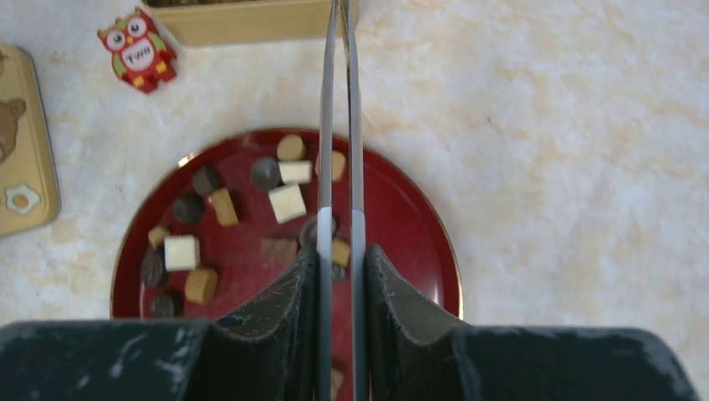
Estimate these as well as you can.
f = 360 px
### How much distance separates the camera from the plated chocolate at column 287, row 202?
Its depth is about 31.6 centimeters.

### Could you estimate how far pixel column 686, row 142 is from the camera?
The depth is 32.5 centimeters.

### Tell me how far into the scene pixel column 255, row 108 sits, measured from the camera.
About 34.5 centimeters from the camera.

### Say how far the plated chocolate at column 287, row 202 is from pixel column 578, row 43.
Just about 30.9 centimeters.

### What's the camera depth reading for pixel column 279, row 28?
Estimated at 32.8 centimeters.

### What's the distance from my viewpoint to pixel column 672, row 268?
31.9 centimeters.

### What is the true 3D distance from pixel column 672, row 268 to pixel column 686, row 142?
roughly 11.5 centimeters

